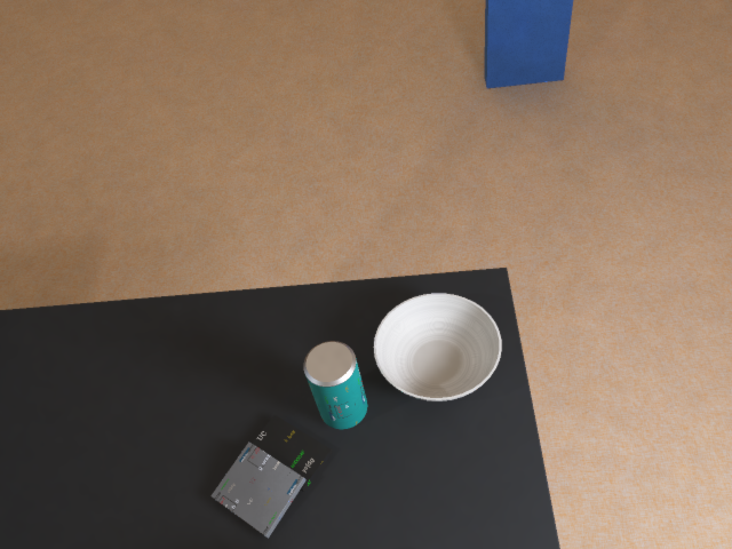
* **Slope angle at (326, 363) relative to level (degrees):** 0
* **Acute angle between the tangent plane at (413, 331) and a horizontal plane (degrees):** 39
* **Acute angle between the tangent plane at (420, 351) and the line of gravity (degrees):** 88
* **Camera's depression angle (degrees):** 50
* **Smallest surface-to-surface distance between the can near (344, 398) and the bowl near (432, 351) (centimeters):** 2.9
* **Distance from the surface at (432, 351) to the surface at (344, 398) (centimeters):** 17.6
